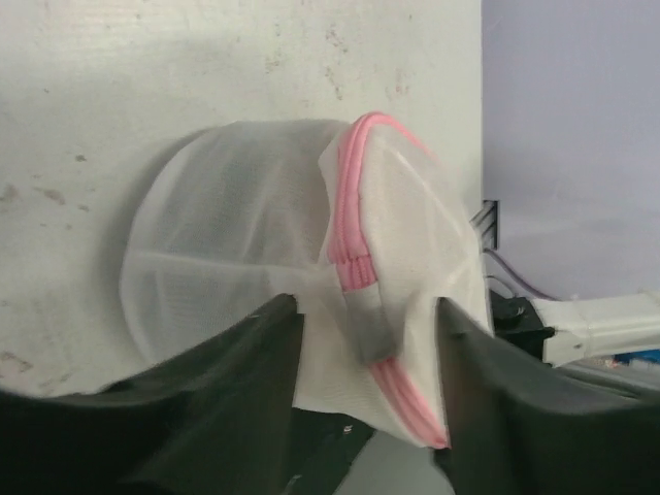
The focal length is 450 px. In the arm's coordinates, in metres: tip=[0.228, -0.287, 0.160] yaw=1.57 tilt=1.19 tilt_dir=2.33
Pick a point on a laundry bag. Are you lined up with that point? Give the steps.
Laundry bag: at (307, 208)
Spot straight below the gripper: (341, 299)
Offset right in the image ≈ 0.021 m (measured parallel to the ground, though from here the point appears left of the landing spot)
Offset up in the image ≈ 0.029 m
Image right, in the arm's axes = (cos(yaw), sin(yaw)) = (cos(1.57), sin(1.57)) = (0.001, 1.000)
Image up, in the arm's axes = (-sin(yaw), cos(yaw)) = (-1.000, 0.001)
Move = offset right * image right + offset up * image up = 0.021 * (0.001, 1.000) + 0.029 * (-1.000, 0.001) = (-0.029, 0.021) m
New position = tip + move = (0.228, -0.287) + (-0.029, 0.021) = (0.199, -0.266) m
Distance to move = sqrt((-0.029)^2 + 0.021^2) = 0.036 m
Lined up (within 0.02 m)? 0.036 >= 0.02, so no
